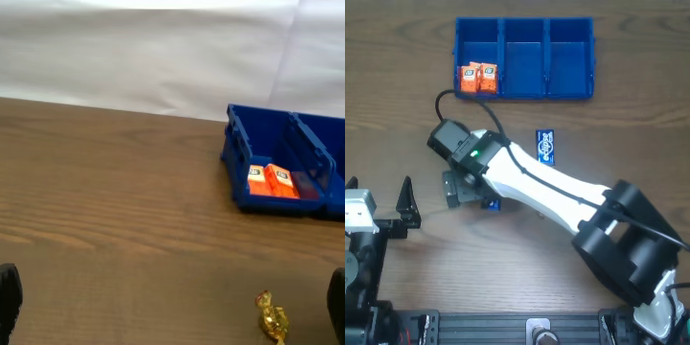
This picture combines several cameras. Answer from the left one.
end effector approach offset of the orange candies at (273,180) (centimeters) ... 29.2
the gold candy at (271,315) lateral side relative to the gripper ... right
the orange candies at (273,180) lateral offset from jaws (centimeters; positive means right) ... 12.6
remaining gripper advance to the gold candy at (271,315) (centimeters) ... 11.6
